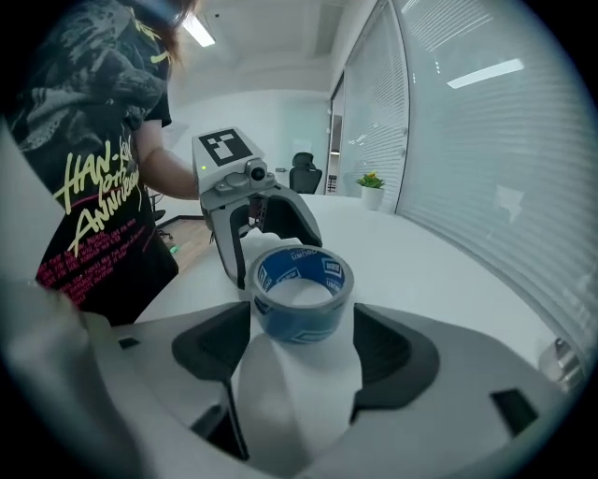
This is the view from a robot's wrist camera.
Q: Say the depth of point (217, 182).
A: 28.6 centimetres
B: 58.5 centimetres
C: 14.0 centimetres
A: C
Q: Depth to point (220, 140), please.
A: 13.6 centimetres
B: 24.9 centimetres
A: A
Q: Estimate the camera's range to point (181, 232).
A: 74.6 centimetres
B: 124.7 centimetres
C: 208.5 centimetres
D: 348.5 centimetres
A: C
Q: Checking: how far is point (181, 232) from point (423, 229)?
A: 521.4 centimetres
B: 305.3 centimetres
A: B
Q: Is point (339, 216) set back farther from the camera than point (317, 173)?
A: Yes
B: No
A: B
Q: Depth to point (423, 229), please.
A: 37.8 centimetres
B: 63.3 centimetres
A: A
